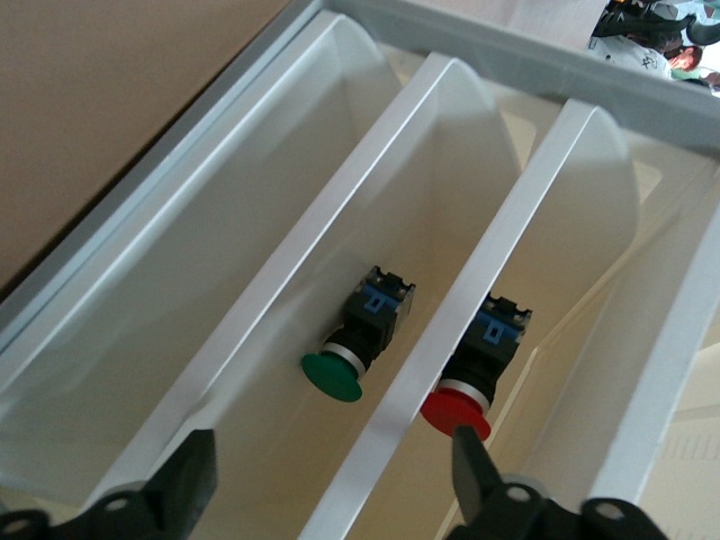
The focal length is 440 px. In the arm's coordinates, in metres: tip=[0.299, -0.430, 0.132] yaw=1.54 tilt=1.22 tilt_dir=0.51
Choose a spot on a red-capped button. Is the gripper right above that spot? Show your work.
Red-capped button: pixel (459, 407)
Going straight down, the gripper lands at: (144, 295)
Gap right in the image: about 0.054 m
Gap up in the image: about -0.050 m
Image right, in the arm's axes = (cos(yaw), sin(yaw)) = (cos(1.54), sin(1.54)) = (0.031, 1.000)
Image up, in the arm's axes = (-sin(yaw), cos(yaw)) = (-1.000, 0.031)
Move = gap right * image right + gap up * image up = 0.054 * (0.031, 1.000) + (-0.050) * (-1.000, 0.031) = (0.052, 0.052) m
Target = tip + move = (0.299, -0.430) + (0.052, 0.052) = (0.351, -0.378) m
Distance to move = sqrt(0.052^2 + 0.052^2) = 0.074 m
Lined up (within 0.02 m)? 0.074 >= 0.02, so no
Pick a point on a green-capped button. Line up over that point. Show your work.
Green-capped button: pixel (335, 376)
Going straight down, the gripper lands at: (144, 295)
Gap right in the image: about 0.034 m
Gap up in the image: about -0.063 m
Image right, in the arm's axes = (cos(yaw), sin(yaw)) = (cos(1.54), sin(1.54)) = (0.031, 1.000)
Image up, in the arm's axes = (-sin(yaw), cos(yaw)) = (-1.000, 0.031)
Move = gap right * image right + gap up * image up = 0.034 * (0.031, 1.000) + (-0.063) * (-1.000, 0.031) = (0.064, 0.032) m
Target = tip + move = (0.299, -0.430) + (0.064, 0.032) = (0.363, -0.398) m
Distance to move = sqrt(0.064^2 + 0.032^2) = 0.072 m
Already lined up (within 0.02 m)? 0.072 >= 0.02, so no
